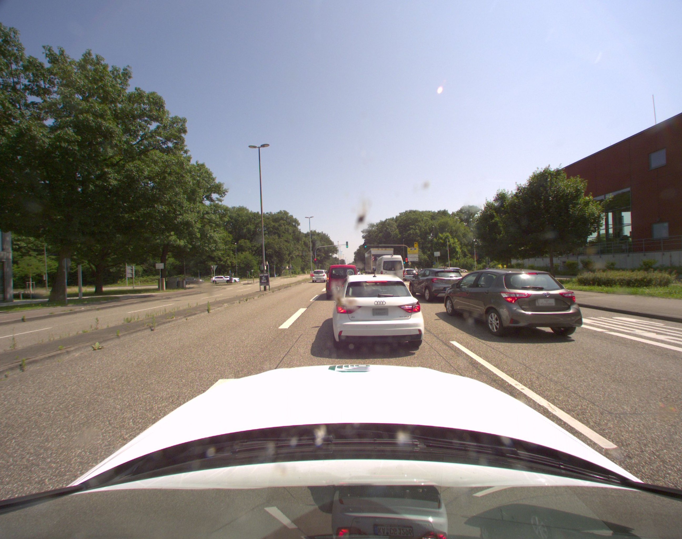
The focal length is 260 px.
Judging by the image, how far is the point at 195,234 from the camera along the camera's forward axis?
31.5 meters

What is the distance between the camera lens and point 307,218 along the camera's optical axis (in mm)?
42782

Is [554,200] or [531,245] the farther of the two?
[531,245]

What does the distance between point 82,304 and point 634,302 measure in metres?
28.3

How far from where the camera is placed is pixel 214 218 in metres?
35.4

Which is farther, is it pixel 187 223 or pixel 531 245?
pixel 187 223

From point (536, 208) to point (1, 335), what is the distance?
2627 cm

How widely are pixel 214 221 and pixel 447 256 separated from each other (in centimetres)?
3912

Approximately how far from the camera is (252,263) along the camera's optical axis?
7546 centimetres

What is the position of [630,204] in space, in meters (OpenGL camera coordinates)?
(25.57, 5.66, -22.89)

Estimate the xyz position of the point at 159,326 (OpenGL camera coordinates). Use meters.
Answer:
(-5.00, -1.55, -6.87)

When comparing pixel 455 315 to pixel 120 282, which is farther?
pixel 120 282

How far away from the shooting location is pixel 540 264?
104ft

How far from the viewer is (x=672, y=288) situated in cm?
1101

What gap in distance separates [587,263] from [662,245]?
16.3 ft

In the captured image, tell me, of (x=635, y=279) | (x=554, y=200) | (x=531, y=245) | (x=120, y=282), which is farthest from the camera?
(x=120, y=282)

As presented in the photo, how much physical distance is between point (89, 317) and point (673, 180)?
127ft

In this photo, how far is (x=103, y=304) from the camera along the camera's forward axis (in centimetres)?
1557

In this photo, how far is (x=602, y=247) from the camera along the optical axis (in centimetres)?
2731

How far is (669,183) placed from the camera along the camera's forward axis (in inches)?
793

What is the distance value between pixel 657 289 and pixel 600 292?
1.76 metres

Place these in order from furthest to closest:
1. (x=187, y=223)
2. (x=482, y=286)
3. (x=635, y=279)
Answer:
(x=187, y=223) > (x=635, y=279) > (x=482, y=286)

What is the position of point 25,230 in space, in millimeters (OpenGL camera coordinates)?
(-18982, 2216, -15107)
